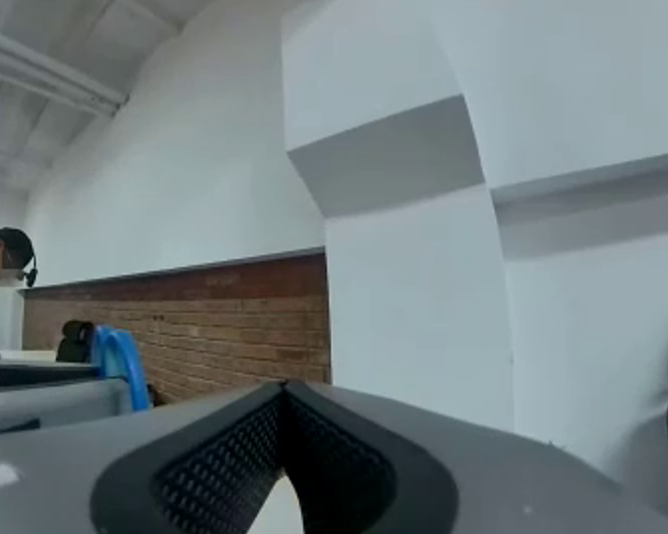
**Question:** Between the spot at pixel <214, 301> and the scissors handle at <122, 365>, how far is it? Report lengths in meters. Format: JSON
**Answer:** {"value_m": 1.206}

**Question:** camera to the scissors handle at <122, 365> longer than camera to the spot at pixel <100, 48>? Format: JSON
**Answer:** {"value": false}

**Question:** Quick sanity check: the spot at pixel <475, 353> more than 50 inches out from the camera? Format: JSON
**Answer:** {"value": false}

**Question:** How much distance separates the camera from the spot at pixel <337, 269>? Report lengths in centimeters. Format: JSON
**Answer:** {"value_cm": 76.6}

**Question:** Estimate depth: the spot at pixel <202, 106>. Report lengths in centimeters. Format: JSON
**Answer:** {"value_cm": 125.5}

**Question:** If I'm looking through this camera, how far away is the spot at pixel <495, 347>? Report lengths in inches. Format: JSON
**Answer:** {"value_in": 23.0}

